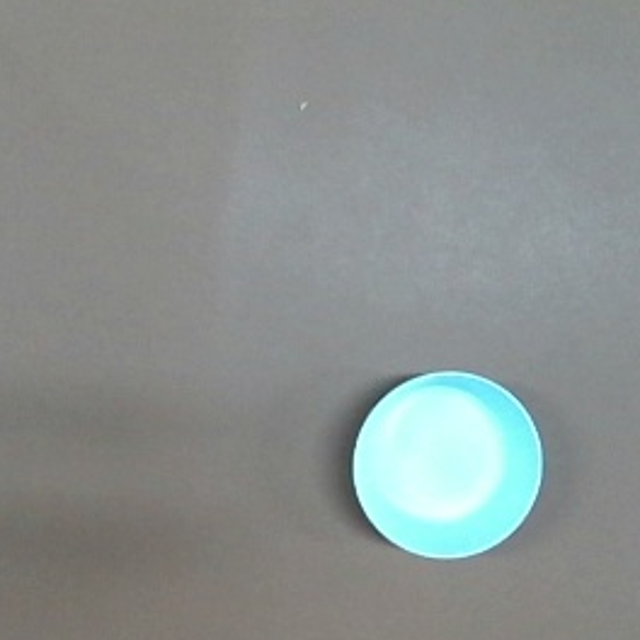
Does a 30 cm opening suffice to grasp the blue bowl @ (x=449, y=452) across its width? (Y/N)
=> Y
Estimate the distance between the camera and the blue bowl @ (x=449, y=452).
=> 62.8 cm
